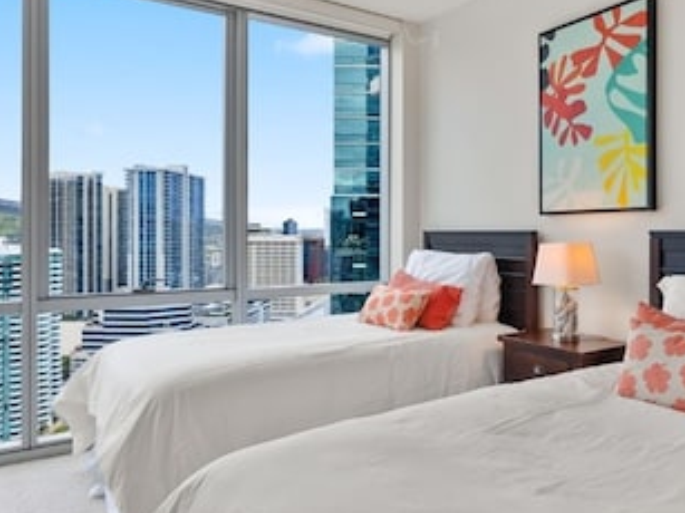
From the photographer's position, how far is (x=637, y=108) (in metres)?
2.84

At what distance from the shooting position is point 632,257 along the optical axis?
9.74ft

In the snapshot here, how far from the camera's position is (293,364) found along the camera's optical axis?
8.62ft

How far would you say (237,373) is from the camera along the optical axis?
2.52m

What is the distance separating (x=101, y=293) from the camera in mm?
3905

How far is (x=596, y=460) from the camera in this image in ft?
4.81

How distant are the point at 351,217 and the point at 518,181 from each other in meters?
1.43

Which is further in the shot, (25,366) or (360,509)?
(25,366)

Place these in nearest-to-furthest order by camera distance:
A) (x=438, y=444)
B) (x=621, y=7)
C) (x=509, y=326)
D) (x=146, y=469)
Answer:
1. (x=438, y=444)
2. (x=146, y=469)
3. (x=621, y=7)
4. (x=509, y=326)

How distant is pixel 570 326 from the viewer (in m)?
3.05

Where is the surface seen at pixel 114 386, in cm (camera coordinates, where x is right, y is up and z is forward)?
(-91, -53, 274)

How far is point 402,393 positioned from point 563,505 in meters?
1.63

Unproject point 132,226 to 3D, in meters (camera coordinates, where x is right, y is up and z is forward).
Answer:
(-1.24, 0.19, 4.00)

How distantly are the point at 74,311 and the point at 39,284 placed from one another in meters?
0.24

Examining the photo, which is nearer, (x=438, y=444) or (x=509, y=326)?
(x=438, y=444)

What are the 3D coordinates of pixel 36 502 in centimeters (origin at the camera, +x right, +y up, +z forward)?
(-137, -112, 311)

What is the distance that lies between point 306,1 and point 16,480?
3.24 meters

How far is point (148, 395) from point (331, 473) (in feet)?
3.97

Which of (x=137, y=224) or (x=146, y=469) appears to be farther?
(x=137, y=224)

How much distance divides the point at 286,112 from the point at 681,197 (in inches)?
107

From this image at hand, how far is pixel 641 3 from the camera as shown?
279 cm

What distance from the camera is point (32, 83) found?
3.65m

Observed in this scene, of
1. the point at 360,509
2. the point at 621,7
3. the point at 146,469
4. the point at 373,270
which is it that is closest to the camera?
the point at 360,509
